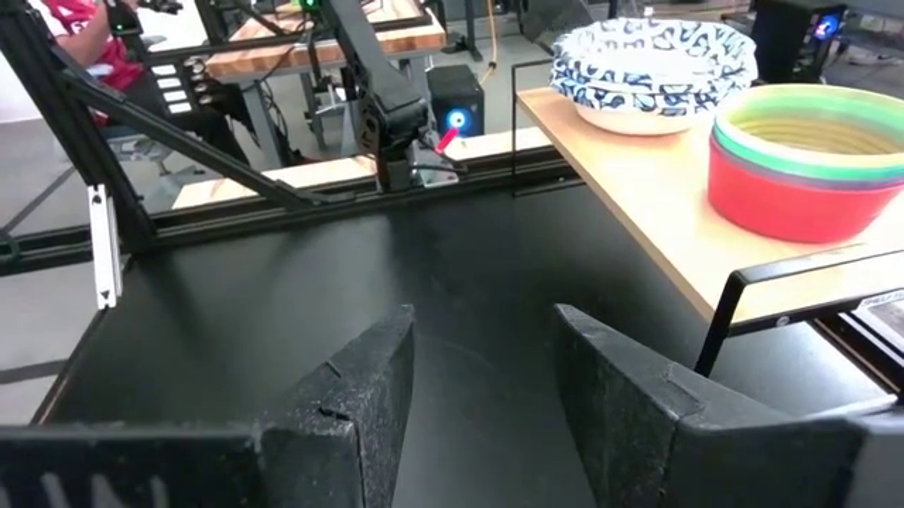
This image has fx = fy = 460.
- How far must the fingertips go to be at the red bowl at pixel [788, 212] in m?
- 0.265 meters.
